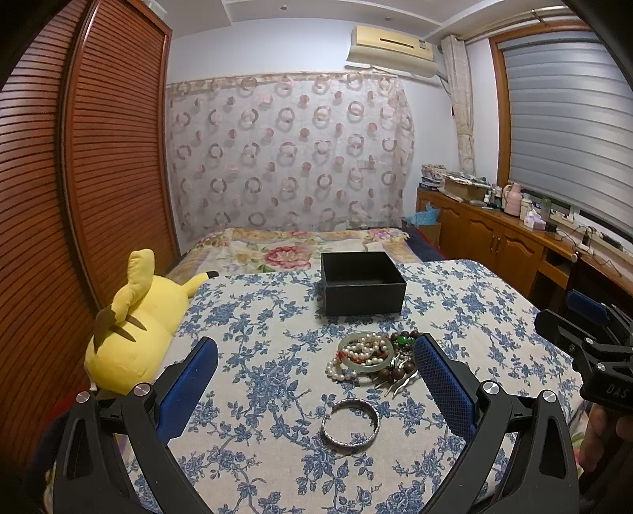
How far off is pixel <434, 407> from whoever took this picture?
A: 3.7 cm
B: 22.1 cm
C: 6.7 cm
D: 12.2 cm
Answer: B
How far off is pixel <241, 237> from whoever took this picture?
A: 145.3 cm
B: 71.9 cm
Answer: A
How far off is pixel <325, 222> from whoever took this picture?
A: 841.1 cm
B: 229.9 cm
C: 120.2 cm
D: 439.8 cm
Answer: B
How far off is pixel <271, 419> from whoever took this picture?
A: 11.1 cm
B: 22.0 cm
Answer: B
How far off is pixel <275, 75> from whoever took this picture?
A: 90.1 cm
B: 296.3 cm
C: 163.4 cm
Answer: C
